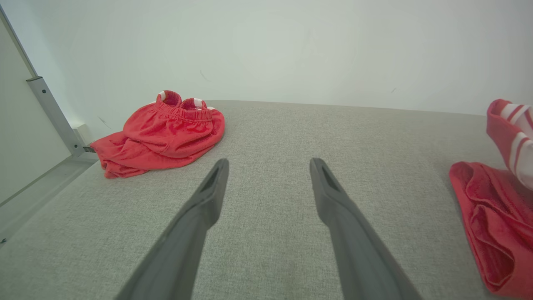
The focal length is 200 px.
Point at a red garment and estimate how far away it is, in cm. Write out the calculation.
Pixel: (173, 130)
Edges: (107, 178), (206, 105)
Size in the image = √((206 - 107)² + (178 - 105)²) = 123 px
True size ≈ 17.0 cm
Depth = focal length · true size / size in the image = 200 · 17.0 / 123 = 27.6 cm
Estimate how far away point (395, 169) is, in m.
0.256
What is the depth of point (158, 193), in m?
0.239
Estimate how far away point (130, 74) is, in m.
0.651
